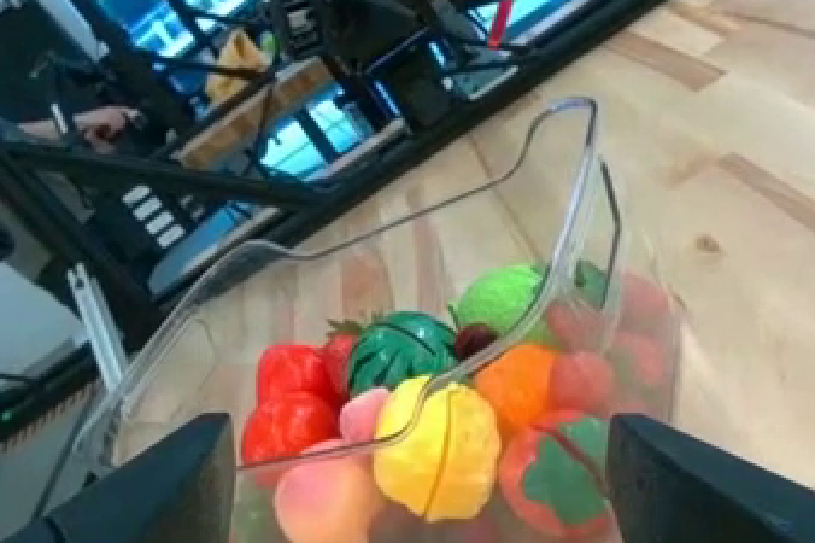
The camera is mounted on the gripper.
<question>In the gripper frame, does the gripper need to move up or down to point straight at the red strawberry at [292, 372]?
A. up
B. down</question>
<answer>B. down</answer>
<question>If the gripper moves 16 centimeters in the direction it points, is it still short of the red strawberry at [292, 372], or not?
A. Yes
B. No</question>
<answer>A. Yes</answer>
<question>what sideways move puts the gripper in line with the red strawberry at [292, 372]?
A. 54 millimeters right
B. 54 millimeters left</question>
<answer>B. 54 millimeters left</answer>
